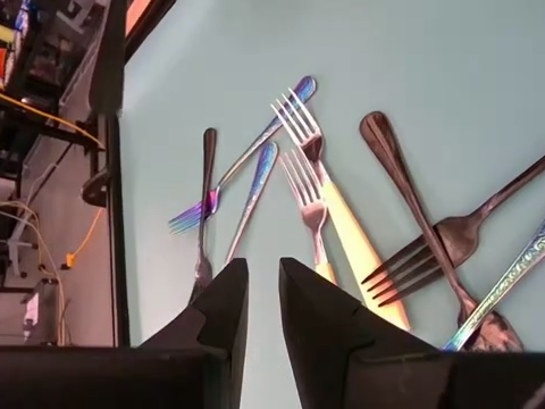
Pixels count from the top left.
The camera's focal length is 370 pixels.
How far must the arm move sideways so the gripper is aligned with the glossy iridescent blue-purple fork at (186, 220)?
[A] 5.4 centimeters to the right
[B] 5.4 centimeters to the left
[B] 5.4 centimeters to the left
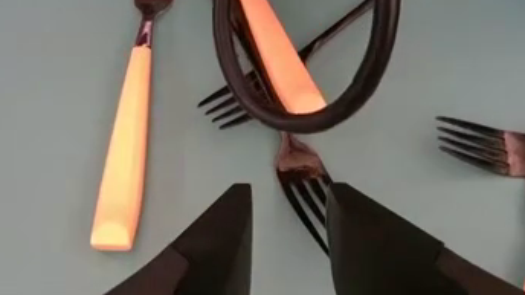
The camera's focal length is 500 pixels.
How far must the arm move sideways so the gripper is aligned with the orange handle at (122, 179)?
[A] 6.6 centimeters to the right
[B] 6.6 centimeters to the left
[B] 6.6 centimeters to the left
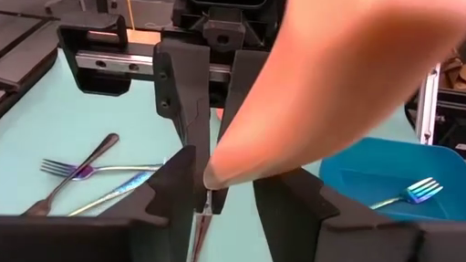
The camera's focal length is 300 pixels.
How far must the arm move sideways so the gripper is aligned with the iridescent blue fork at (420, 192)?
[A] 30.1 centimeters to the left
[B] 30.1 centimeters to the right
[B] 30.1 centimeters to the right
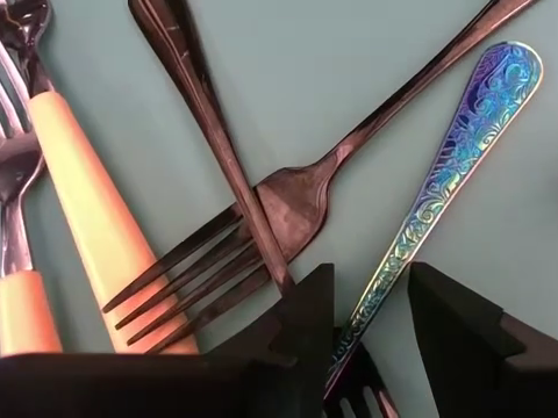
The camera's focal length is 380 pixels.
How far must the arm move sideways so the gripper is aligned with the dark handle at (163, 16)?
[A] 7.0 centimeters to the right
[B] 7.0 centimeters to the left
[B] 7.0 centimeters to the left
